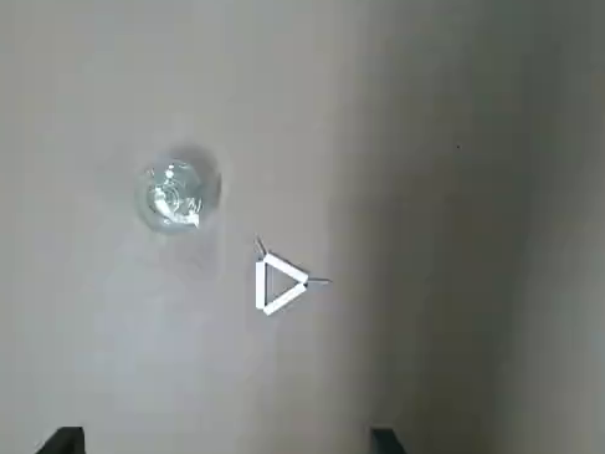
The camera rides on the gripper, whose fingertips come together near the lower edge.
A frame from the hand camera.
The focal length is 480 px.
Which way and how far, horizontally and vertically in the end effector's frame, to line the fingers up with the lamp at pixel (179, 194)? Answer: left: 87 mm, up: 96 mm
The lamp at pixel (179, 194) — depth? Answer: 557 mm
